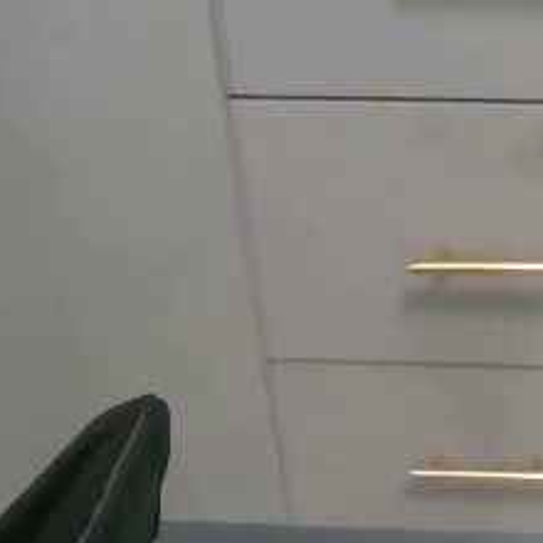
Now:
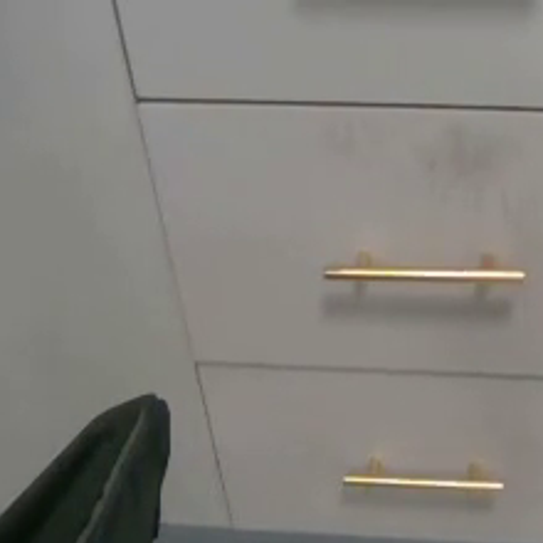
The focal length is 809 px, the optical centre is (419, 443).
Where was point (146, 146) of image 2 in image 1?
[237, 143]
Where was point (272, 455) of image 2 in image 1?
[336, 451]
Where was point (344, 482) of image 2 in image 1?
[411, 476]
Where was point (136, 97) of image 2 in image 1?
[229, 94]
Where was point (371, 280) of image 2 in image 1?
[453, 273]
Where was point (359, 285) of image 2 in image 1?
[439, 279]
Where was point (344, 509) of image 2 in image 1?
[403, 504]
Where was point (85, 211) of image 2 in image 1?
[169, 207]
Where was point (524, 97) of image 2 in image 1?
out of view
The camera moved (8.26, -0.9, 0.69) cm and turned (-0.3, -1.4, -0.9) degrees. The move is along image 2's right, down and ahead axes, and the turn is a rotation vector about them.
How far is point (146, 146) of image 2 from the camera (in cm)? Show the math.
In image 1: (237, 143)
Lens distortion: small
With the camera's turn undone = (237, 143) rotated by (0.3, 1.4, 0.9) degrees = (262, 137)
Shift in x = 262 − 146 = 116 px
Pixels from centre = 262 − 419 = -157 px
Depth = (focal length × move right − pixels from centre × move ahead) / shift = (809 × 8.26 − (-157) × 0.69) / 116 = (6682.34 − (-108.33)) / 116 = 6790.67 / 116 = 58.5 cm
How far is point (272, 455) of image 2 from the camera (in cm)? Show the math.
In image 1: (336, 451)
Lens distortion: small
With the camera's turn undone = (336, 451) rotated by (0.3, 1.4, 0.9) degrees = (356, 446)
Shift in x = 356 − 272 = 84 px
Pixels from centre = 356 − 419 = -63 px
Depth = (focal length × move right − pixels from centre × move ahead) / shift = (809 × 8.26 − (-63) × 0.69) / 84 = (6682.34 − (-43.47)) / 84 = 6725.81 / 84 = 80.1 cm
